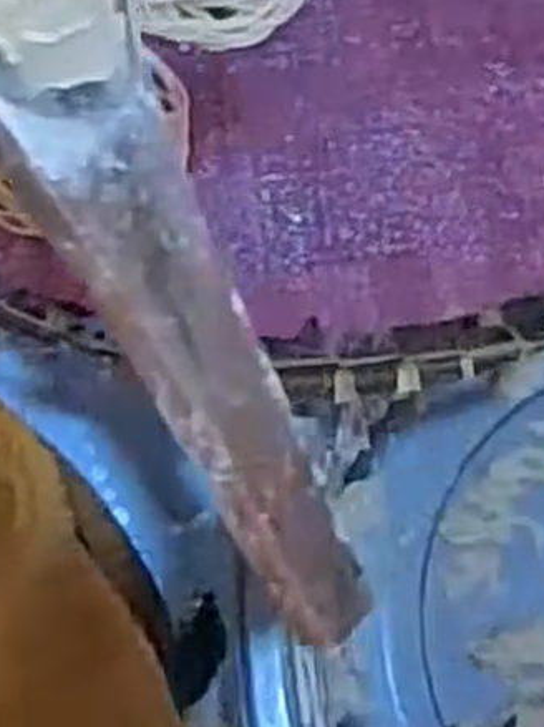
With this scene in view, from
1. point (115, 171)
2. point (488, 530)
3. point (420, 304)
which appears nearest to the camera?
point (115, 171)

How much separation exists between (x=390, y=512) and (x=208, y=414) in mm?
354

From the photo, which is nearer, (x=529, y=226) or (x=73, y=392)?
(x=529, y=226)

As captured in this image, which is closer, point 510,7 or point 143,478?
point 510,7

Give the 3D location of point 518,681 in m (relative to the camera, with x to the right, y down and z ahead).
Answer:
(0.112, 0.143, 0.593)

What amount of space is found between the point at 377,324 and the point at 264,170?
2.54 inches

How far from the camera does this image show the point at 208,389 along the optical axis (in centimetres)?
25.7

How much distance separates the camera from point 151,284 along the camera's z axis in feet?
0.833

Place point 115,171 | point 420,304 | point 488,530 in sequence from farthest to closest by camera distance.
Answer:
point 488,530, point 420,304, point 115,171

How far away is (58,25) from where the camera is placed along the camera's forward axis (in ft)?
0.827

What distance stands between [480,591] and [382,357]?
232 millimetres

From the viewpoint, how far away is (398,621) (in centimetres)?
59.6

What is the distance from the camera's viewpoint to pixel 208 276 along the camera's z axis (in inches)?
10.47

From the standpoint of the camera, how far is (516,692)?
0.592 meters

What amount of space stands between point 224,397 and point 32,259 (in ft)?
0.576

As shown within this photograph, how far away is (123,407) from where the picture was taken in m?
0.626

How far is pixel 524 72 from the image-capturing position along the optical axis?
0.433 metres

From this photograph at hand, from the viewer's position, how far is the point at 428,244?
0.421m

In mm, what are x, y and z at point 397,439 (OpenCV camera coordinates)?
(60, 35, 613)

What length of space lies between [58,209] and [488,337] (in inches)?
7.84

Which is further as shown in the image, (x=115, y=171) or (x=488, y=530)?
(x=488, y=530)

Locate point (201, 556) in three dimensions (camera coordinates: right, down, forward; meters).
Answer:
(-0.033, 0.089, 0.603)

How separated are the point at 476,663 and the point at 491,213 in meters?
0.252
